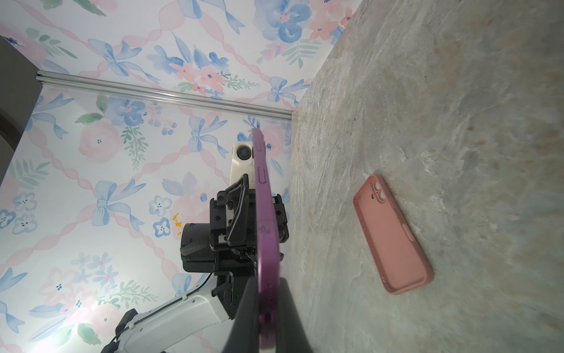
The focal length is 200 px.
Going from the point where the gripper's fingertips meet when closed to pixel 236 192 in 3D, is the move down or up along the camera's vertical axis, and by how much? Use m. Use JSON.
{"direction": "up", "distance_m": 0.033}

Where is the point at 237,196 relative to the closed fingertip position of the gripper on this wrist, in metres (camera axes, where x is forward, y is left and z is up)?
(0.146, 0.035, 0.028)

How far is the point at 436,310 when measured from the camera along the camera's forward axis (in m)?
0.212

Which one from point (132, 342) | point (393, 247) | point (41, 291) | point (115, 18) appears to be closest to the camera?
point (393, 247)

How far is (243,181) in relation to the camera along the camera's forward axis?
206mm

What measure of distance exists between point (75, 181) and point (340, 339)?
878 millimetres

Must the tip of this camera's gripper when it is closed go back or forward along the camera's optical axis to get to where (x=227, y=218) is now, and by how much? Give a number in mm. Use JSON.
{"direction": "forward", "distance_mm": 144}

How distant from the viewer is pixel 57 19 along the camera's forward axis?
52.1 cm

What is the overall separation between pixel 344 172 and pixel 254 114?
55.0 centimetres

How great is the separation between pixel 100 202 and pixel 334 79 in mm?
808

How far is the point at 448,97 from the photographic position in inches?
8.66

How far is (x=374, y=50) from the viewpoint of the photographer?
0.351m

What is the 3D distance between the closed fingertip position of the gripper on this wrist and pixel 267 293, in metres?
0.021

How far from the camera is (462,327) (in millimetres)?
189

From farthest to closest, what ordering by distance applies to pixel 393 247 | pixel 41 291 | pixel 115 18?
1. pixel 41 291
2. pixel 115 18
3. pixel 393 247

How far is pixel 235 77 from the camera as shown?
689mm

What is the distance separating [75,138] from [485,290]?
103.7cm

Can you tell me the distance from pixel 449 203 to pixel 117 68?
3.028 ft

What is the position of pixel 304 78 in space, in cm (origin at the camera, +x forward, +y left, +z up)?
(66.6, -12.6, 31.1)

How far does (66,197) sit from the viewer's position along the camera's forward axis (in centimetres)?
64.7

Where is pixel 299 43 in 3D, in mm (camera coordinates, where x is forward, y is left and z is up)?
(543, -88, 343)

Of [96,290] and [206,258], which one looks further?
[96,290]

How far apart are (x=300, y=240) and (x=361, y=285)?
0.293 meters

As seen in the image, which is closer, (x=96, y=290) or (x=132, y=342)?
(x=132, y=342)

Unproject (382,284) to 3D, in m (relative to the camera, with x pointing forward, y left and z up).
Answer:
(0.289, -0.170, -0.148)

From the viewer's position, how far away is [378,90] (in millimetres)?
332

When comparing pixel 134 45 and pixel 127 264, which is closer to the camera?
pixel 134 45
